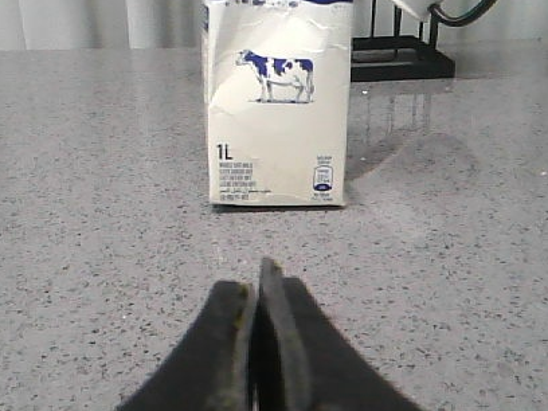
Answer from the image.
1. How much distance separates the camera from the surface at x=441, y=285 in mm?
289 mm
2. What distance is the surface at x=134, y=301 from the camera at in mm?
280 mm
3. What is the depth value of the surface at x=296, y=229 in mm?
339 mm
